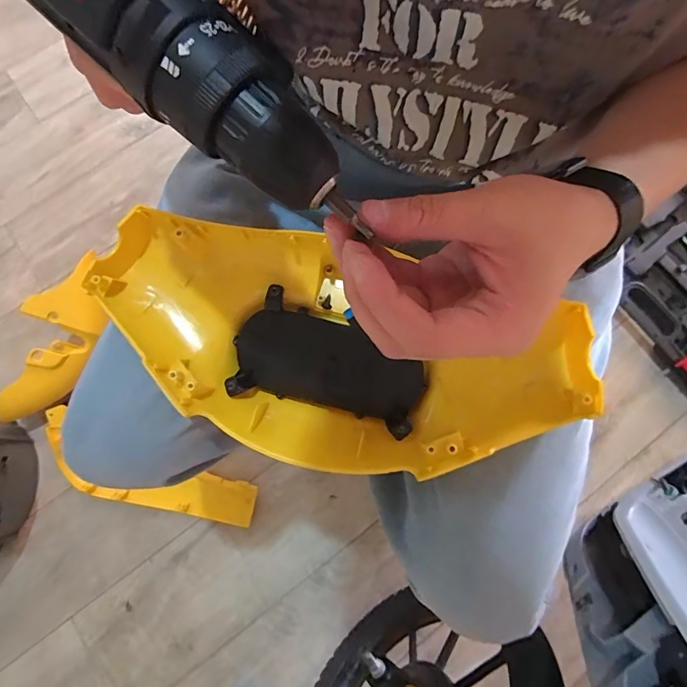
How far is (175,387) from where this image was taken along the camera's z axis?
12.43 inches

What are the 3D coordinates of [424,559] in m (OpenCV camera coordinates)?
(0.060, 0.156, 0.310)

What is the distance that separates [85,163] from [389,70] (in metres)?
0.95

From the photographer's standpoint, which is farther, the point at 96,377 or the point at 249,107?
the point at 96,377

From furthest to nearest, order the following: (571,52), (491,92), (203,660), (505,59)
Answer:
(203,660)
(491,92)
(505,59)
(571,52)

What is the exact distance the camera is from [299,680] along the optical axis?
70.9 centimetres

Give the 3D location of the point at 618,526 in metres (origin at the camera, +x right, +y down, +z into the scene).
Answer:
(0.305, 0.200, 0.463)

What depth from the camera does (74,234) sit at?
92.8 cm

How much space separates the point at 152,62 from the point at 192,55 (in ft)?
0.05

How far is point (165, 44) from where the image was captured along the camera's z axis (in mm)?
145

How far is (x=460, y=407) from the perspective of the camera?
1.059 feet

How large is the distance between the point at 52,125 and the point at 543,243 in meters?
1.24

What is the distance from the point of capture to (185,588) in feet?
2.51

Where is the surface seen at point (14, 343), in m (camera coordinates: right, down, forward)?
(-0.689, -0.005, 0.885)

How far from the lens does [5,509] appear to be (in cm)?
73.3

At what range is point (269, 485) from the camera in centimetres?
78.5

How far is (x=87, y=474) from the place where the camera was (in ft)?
1.14

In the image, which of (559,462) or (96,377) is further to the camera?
(96,377)

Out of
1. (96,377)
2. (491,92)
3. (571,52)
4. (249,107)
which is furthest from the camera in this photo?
(96,377)

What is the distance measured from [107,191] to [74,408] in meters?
0.79

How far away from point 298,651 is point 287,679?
0.04 meters

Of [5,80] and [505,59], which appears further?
[5,80]

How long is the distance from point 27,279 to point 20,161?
0.31 metres
